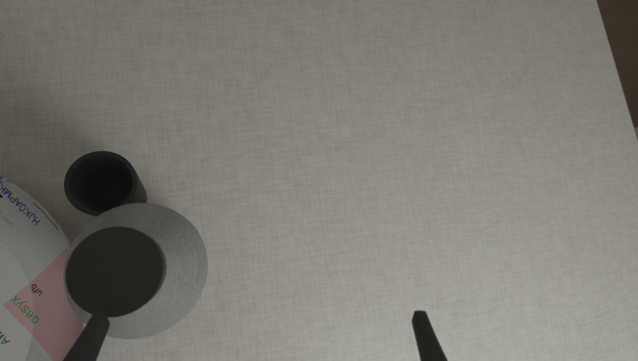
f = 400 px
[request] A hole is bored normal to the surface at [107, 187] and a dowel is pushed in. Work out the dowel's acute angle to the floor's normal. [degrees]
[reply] 0
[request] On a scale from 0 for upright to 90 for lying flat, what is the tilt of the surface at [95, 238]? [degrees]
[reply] 90
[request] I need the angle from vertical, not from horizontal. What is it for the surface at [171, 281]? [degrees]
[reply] 27
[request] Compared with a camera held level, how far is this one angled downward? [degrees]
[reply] 71
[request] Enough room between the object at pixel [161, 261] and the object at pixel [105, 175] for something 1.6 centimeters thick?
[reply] no
